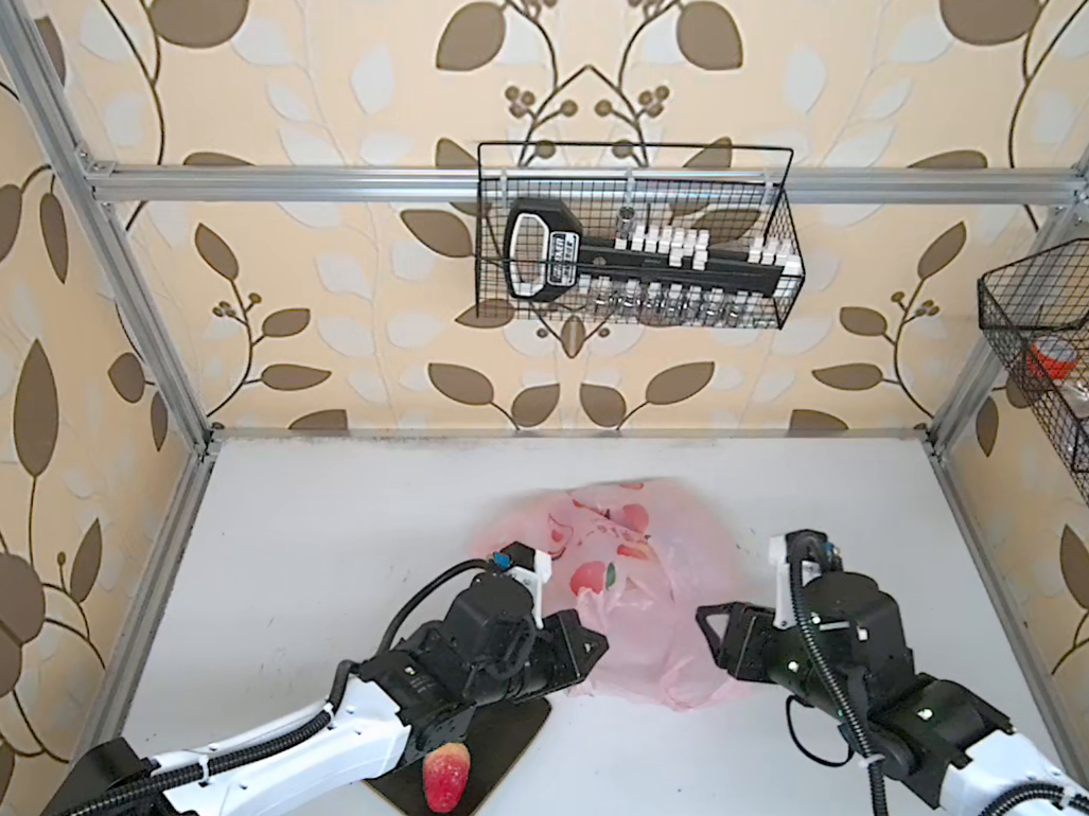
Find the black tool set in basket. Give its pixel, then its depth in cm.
(548, 255), 86.0 cm
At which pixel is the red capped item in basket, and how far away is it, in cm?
(1057, 354), 89.2 cm
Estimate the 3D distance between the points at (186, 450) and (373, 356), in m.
0.367
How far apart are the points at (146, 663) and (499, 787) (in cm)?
48.2
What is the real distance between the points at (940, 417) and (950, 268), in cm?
27.3
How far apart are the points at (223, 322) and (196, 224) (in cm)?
15.1
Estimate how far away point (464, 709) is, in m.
0.625
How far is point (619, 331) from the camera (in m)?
1.126
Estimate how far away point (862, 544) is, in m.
1.098
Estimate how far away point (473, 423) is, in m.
1.251
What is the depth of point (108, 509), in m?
1.028
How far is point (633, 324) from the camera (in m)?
1.134
